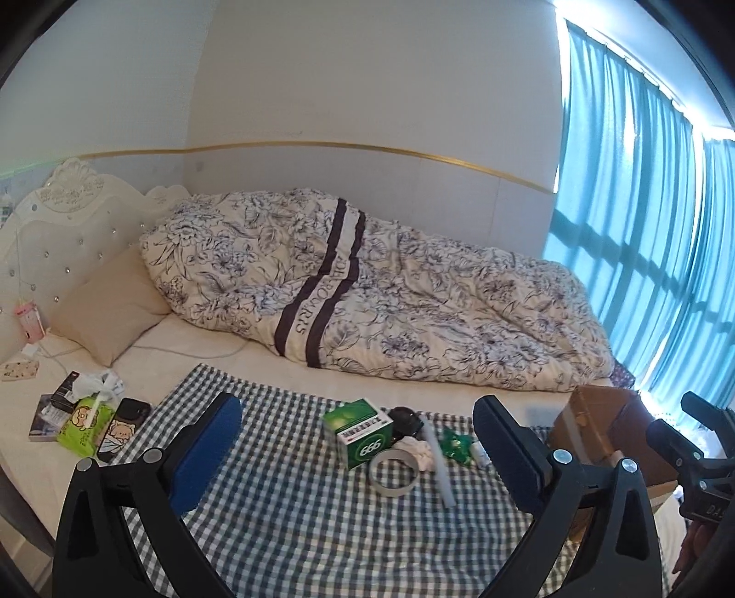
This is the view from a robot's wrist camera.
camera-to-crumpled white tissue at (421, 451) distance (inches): 17.3
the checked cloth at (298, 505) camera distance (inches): 13.9
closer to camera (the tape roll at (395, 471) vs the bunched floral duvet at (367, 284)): tape roll
